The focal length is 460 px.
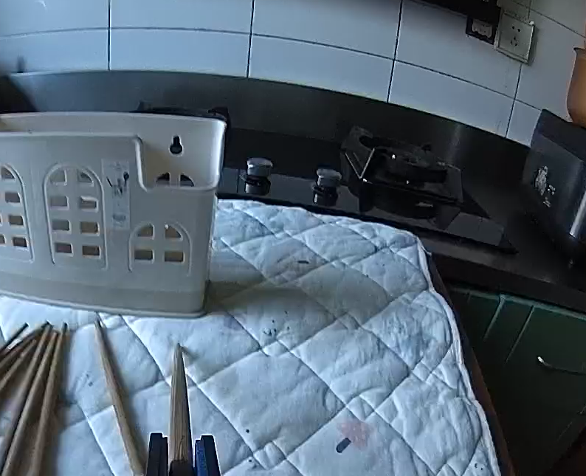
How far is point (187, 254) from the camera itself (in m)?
0.32

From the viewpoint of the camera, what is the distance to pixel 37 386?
0.24 metres

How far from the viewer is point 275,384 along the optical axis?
29.3 centimetres

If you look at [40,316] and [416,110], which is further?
[416,110]

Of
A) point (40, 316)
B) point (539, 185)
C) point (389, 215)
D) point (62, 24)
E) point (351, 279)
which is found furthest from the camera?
point (62, 24)

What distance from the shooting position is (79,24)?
928 mm

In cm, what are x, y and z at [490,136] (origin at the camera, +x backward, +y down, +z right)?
(-104.6, -26.9, 50.0)

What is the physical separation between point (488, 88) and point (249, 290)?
0.93 m

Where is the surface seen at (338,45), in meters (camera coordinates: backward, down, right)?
(-0.986, -0.444, 0.125)

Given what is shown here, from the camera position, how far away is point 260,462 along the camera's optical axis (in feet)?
0.78

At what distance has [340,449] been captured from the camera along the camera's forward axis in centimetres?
25.4

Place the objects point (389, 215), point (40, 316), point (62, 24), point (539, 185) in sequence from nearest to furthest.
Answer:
point (40, 316), point (389, 215), point (539, 185), point (62, 24)

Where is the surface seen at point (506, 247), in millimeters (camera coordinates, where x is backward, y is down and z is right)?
(-693, -2, 354)

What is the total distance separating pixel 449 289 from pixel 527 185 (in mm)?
380

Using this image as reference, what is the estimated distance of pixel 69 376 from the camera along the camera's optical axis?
0.854 ft

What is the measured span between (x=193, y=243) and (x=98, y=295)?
8.8 centimetres

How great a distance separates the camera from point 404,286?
44.6 cm

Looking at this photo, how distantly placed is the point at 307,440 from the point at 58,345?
0.595 ft

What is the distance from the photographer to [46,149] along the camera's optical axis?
0.880ft

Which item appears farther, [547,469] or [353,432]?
[547,469]

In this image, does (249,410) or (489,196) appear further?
(489,196)

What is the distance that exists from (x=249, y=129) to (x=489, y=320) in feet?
2.15

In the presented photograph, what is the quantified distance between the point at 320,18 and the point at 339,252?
70.0 cm
